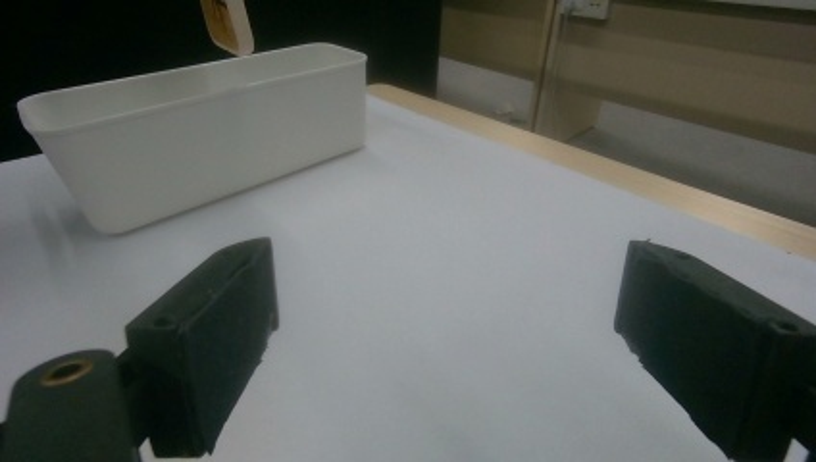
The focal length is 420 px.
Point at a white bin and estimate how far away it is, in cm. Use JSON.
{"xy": [162, 139], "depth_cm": 31.7}
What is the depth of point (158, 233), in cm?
33.6
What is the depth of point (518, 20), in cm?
170.8
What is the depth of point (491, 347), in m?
0.25
